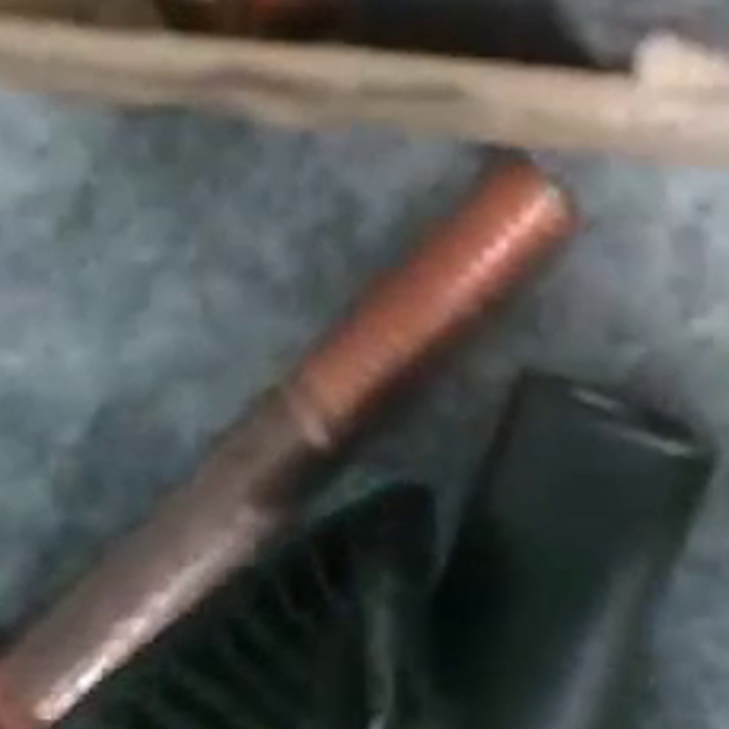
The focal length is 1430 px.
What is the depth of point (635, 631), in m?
0.119
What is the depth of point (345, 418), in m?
0.123
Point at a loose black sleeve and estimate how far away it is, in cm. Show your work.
Location: (558, 596)
Edges: (443, 571), (640, 645)
Apparent size = √((640 - 443)² + (645 - 571)²) = 210 px
Physical size ≈ 1.7 cm
Distance = focal length · physical size / apparent size = 1430 · 1.7 / 210 = 11.6 cm
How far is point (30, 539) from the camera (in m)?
0.133
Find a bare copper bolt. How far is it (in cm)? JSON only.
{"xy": [259, 469], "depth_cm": 12.4}
